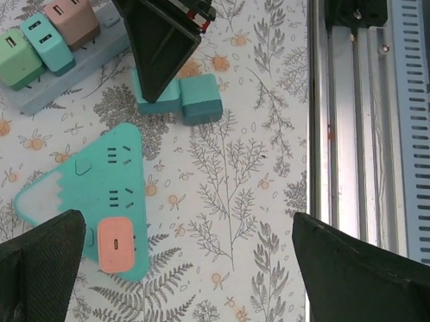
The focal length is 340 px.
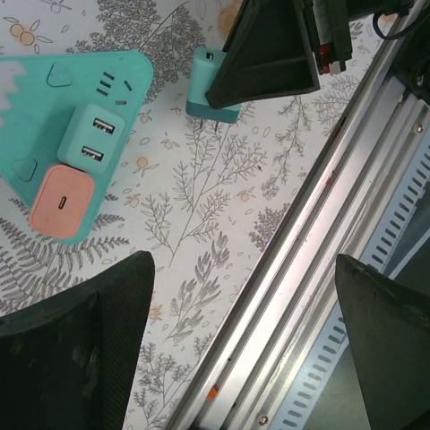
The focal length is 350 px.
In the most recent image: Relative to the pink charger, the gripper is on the right.
